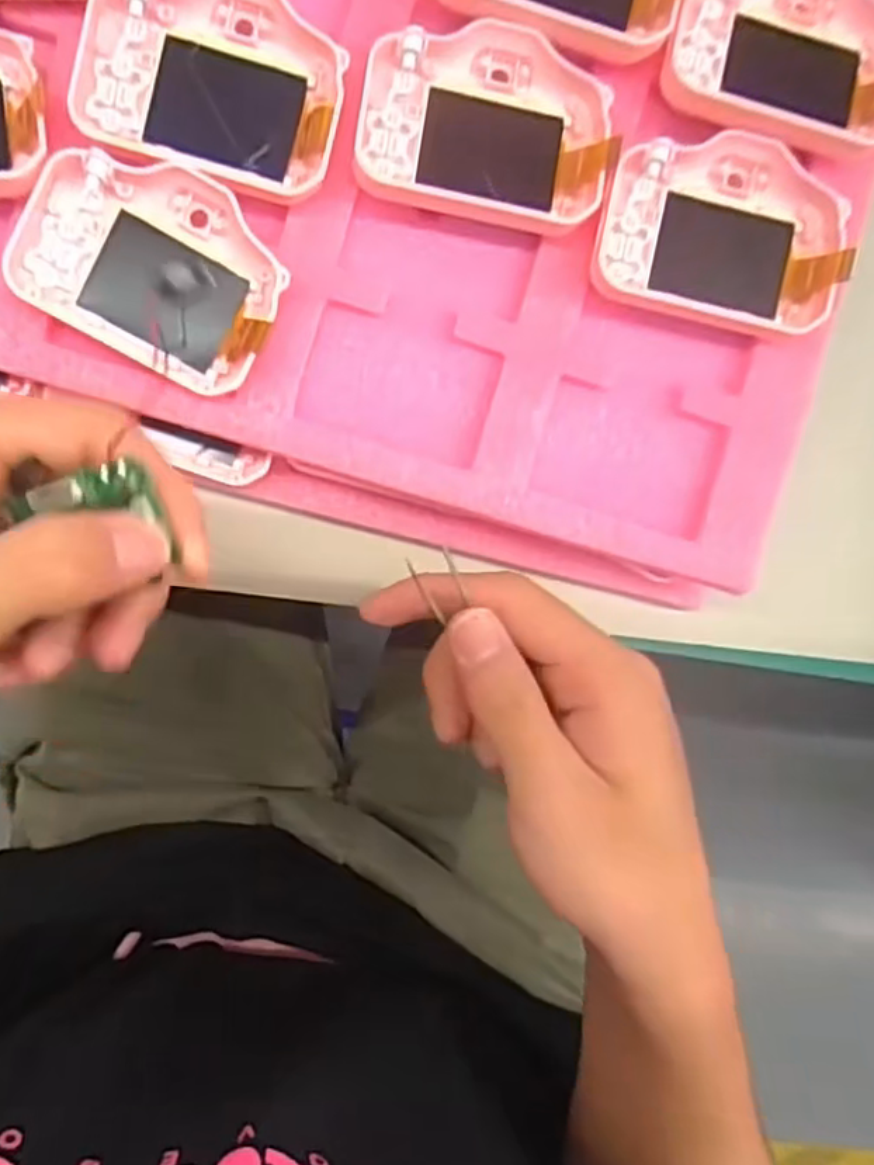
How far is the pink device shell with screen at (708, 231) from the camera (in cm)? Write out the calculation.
Edges: (594, 252), (856, 252)
True span ~ 9.1 cm
Span in the image = 856 - 594 = 262 px
Focal length ~ 850 px
Depth = focal length * true span / span in the image = 850 * 9.1 / 262 = 29.5 cm
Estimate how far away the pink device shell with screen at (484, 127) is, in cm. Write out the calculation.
Edges: (354, 135), (613, 135)
True span ~ 8.7 cm
Span in the image = 613 - 354 = 259 px
Depth = focal length * true span / span in the image = 850 * 8.7 / 259 = 28.6 cm
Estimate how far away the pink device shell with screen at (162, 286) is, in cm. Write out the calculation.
Edges: (29, 195), (276, 319)
True span ~ 9.1 cm
Span in the image = sqrt((276 - 29)**2 + (319 - 195)**2) = 276 px
Depth = focal length * true span / span in the image = 850 * 9.1 / 276 = 28.0 cm
